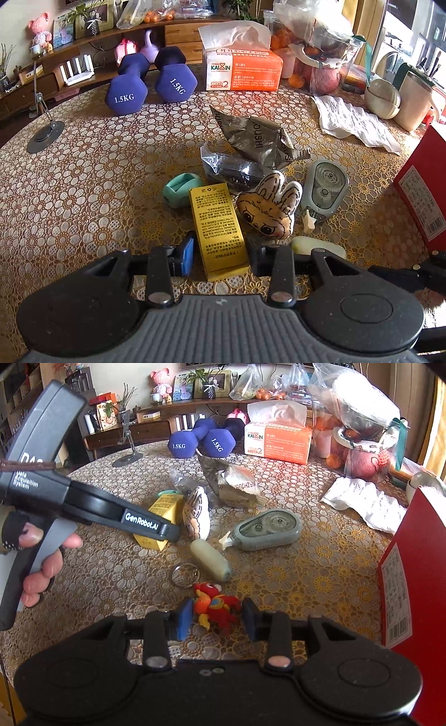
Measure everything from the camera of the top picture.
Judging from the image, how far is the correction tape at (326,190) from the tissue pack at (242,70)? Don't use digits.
twenty-three centimetres
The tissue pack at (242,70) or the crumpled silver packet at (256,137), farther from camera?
the tissue pack
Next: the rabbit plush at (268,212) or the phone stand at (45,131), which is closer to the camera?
the rabbit plush
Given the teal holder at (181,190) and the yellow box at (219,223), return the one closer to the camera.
the yellow box
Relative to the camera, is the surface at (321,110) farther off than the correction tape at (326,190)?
yes
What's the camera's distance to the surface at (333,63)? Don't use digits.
thirty-one centimetres
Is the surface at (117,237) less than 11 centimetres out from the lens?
no
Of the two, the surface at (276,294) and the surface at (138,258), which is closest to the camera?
the surface at (276,294)
